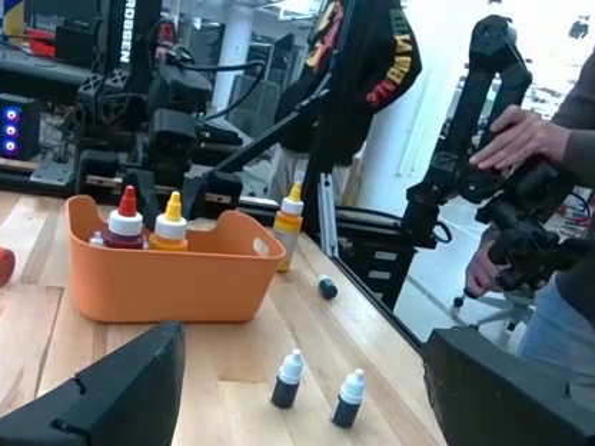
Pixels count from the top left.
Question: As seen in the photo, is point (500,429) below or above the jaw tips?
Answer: Point (500,429) appears below the jaw tips in the photo.

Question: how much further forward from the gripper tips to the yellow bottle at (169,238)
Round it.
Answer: 13 in ahead.

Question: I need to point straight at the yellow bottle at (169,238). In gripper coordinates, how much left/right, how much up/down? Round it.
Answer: It's 4 in to the left and 3 in down.

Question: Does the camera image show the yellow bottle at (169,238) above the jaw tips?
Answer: Yes.

